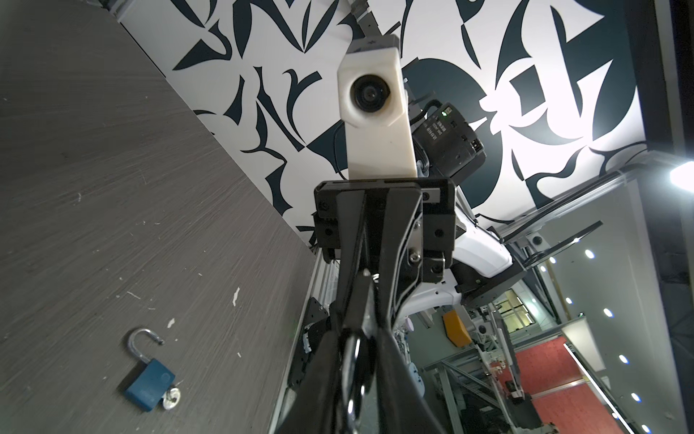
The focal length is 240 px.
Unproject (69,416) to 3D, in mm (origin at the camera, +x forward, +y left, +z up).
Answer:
(226, 266, -181)

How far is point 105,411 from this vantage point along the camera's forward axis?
245 millimetres

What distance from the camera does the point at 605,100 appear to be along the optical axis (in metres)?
0.601

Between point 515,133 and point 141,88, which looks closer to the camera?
point 141,88

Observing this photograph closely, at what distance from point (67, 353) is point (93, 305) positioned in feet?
0.152

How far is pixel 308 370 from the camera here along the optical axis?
0.064 metres

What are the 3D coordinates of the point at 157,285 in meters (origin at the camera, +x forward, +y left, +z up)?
(0.338, 0.277, -0.102)

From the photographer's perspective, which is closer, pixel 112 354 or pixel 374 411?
pixel 112 354

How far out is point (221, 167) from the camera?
1.881ft

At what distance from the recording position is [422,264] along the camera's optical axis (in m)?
0.168

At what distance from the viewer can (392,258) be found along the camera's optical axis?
0.389ft

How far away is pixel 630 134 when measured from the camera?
632mm

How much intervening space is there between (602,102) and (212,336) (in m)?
0.966

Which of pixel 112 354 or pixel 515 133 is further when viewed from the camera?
pixel 515 133

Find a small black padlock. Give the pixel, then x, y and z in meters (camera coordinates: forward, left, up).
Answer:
(360,304), at (0.092, -0.002, -0.034)

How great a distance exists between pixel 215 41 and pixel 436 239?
69.1 centimetres

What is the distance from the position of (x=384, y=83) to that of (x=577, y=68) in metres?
0.727

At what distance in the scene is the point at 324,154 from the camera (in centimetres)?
68.2
